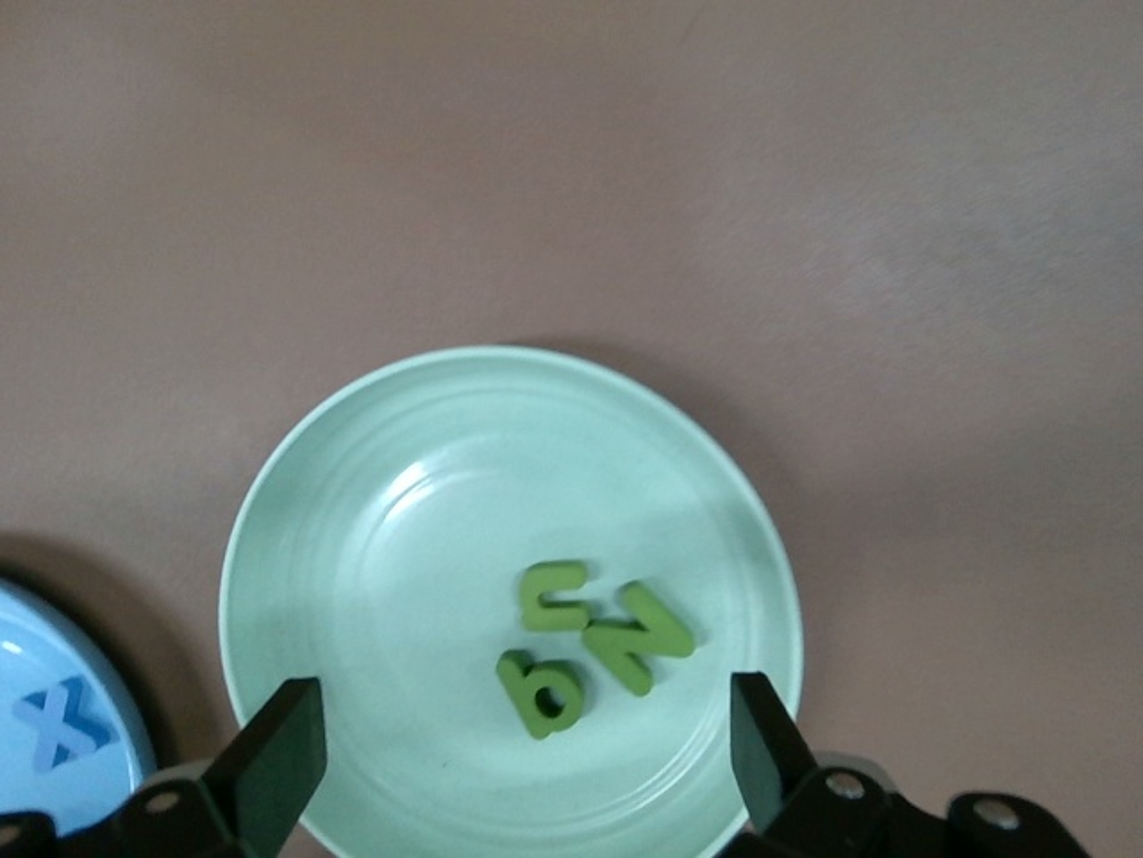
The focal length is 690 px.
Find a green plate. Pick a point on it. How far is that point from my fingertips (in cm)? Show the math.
Where the fingertips would meet: pixel (529, 683), depth ≈ 16.4 cm
Green plate: pixel (395, 519), depth ≈ 25.4 cm
Ahead = object depth - fingertip depth = 25.4 - 16.4 = 9.0 cm
Right of the fingertips ≈ -5.5 cm
Down from the fingertips ≈ -2.8 cm
Total distance = √(ahead² + right² + down²) = √(9.0² + (-5.5)² + (-2.8)²) = 10.9 cm
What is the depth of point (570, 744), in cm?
25.3
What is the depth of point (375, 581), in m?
0.258
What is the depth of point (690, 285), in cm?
23.7
